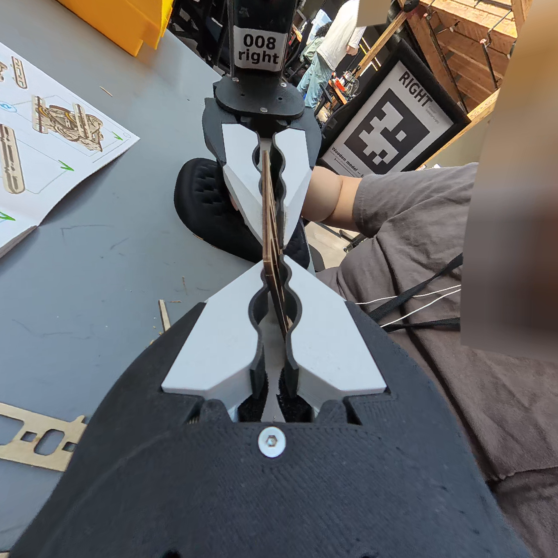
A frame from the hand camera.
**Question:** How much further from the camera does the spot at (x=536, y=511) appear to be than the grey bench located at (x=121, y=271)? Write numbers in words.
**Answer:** twenty-eight millimetres

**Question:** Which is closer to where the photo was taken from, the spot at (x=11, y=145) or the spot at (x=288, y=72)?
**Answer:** the spot at (x=11, y=145)

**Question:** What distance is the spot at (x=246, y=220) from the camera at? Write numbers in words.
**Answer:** one hundred fifty-six millimetres

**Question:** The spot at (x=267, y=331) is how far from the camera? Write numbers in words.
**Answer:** two hundred twenty-seven millimetres

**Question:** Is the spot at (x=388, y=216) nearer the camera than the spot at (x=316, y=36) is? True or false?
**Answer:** true

